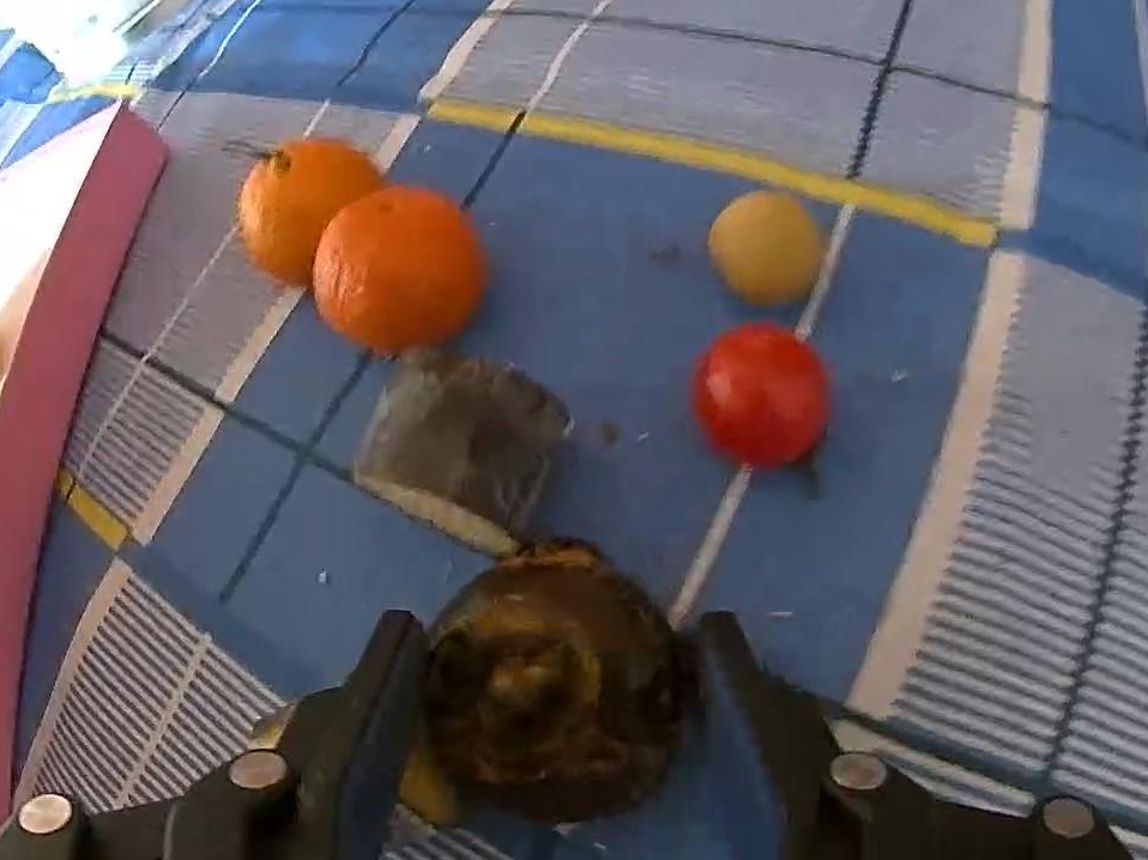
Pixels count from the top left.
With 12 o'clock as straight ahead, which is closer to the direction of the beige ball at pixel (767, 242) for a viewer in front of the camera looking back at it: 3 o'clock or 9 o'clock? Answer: 9 o'clock
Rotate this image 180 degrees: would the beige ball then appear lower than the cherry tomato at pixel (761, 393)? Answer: yes
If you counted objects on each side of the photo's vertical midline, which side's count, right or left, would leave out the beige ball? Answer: left
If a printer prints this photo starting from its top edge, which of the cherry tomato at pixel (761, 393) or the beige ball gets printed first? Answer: the beige ball
